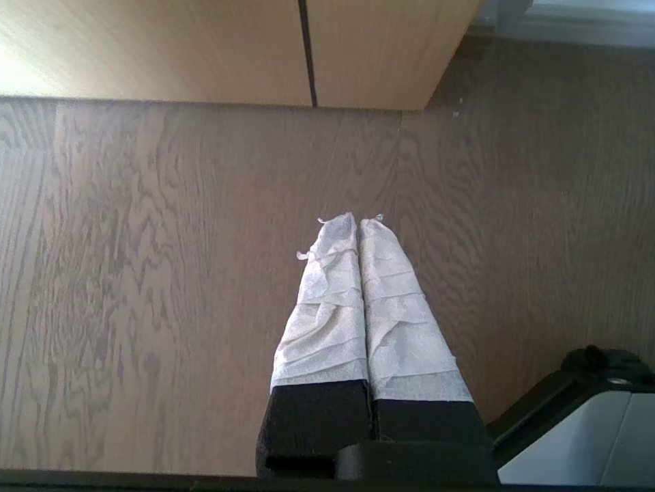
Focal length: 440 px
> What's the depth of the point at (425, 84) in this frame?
54.3 cm.
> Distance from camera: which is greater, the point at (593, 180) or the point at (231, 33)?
The point at (593, 180).
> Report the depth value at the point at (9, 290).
62.9 cm.
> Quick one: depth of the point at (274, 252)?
63.2 cm.
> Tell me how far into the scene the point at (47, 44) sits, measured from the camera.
48.1 cm.
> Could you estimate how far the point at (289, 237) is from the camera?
63.4 cm.
